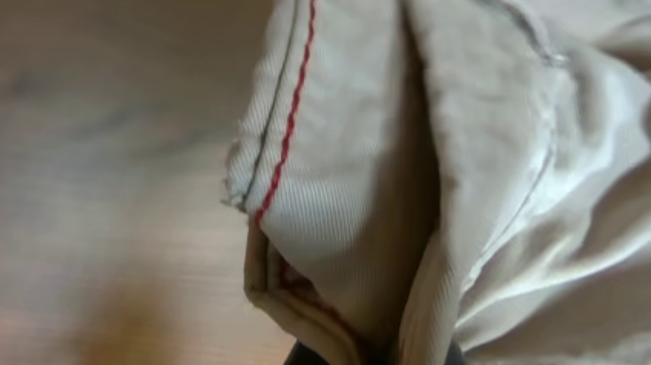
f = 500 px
Of the surface at (204, 100) and the surface at (272, 332), the one with the larger depth is the surface at (272, 332).
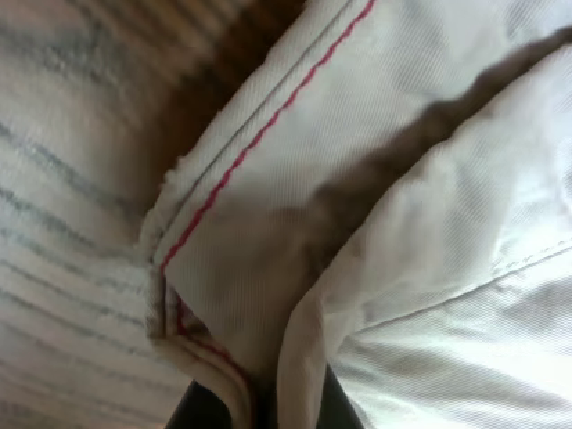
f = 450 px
Of the surface at (4, 372) and the surface at (412, 61), the one with the larger depth is the surface at (4, 372).
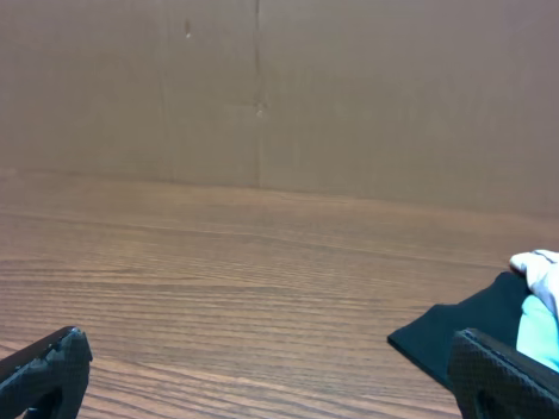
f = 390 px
Of the surface at (553, 264) and the surface at (253, 401), the one with the larger depth is the surface at (553, 264).
